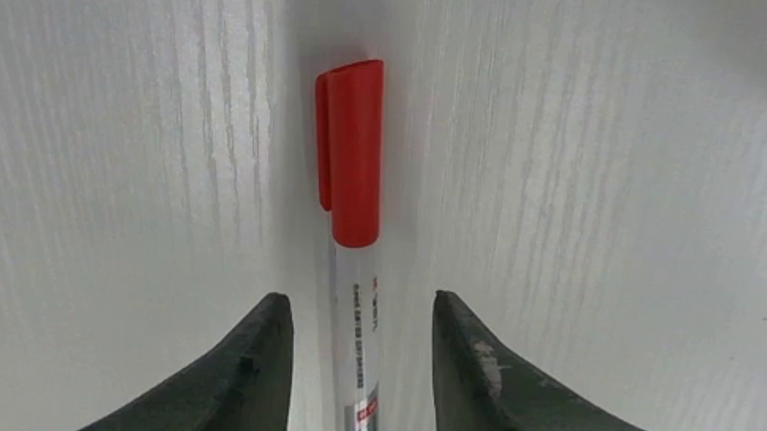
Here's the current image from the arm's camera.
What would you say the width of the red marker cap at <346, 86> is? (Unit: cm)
Just about 1.4 cm.

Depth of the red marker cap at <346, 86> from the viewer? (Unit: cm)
The red marker cap at <346, 86> sits about 14.2 cm away.

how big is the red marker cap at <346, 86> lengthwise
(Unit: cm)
About 4.2 cm.

